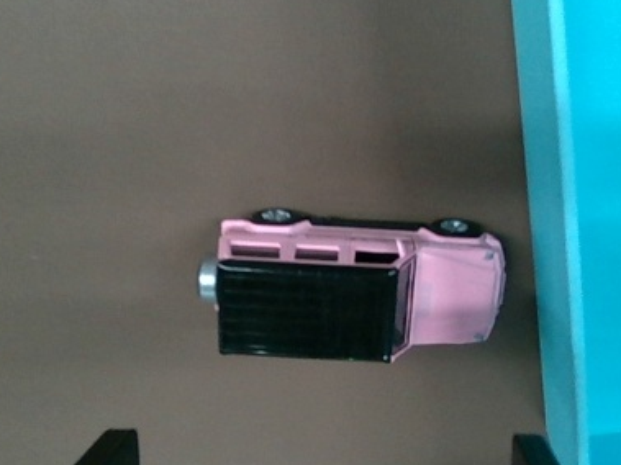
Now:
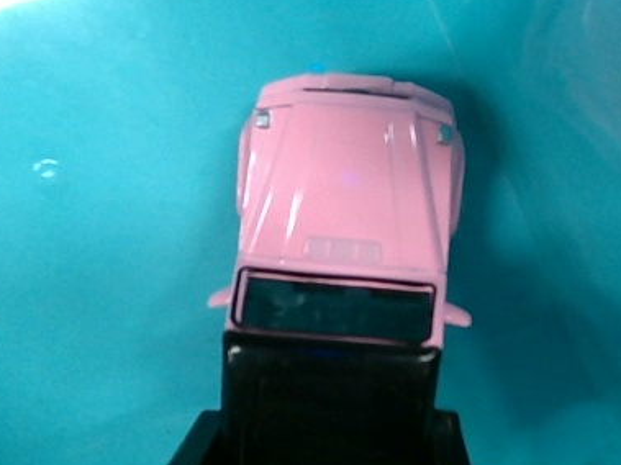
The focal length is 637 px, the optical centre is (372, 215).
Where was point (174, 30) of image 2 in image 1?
out of view
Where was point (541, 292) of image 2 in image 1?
out of view
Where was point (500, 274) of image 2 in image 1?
out of view
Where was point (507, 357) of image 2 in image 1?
out of view
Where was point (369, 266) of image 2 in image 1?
out of view
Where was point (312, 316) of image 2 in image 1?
out of view
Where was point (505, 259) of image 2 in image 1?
out of view
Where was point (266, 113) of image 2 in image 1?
out of view
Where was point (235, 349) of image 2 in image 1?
out of view
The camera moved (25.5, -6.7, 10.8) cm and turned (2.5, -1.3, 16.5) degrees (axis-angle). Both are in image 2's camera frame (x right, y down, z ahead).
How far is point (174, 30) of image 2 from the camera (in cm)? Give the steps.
In image 1: out of view, so can't triangulate
Depth ~ 15.9 cm
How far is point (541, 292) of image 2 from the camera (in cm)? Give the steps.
In image 1: out of view, so can't triangulate
Depth ~ 17.8 cm
